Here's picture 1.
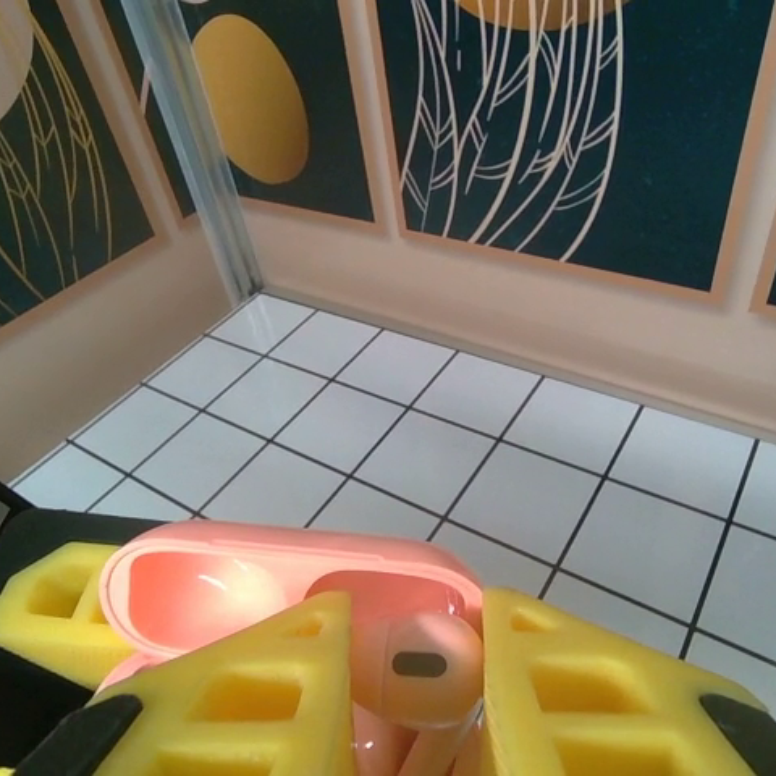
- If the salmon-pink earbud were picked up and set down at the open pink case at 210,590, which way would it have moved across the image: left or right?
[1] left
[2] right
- [1]
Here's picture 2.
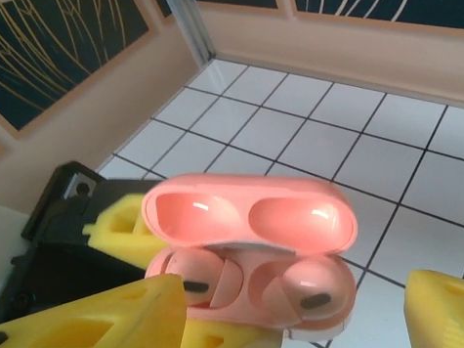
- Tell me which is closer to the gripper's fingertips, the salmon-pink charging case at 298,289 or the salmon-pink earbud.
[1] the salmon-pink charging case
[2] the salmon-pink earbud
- [1]
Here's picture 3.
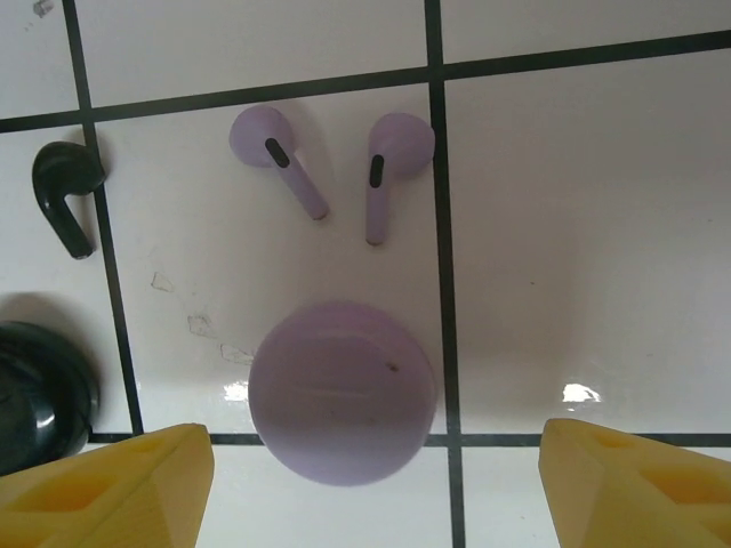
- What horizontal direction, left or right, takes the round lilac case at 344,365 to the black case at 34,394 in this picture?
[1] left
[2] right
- [1]
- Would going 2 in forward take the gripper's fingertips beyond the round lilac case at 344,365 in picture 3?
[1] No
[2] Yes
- [2]
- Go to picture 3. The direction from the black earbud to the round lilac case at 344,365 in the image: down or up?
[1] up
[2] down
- [2]
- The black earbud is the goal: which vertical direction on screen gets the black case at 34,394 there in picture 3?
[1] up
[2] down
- [1]
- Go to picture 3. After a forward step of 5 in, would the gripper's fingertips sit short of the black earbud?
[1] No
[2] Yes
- [1]
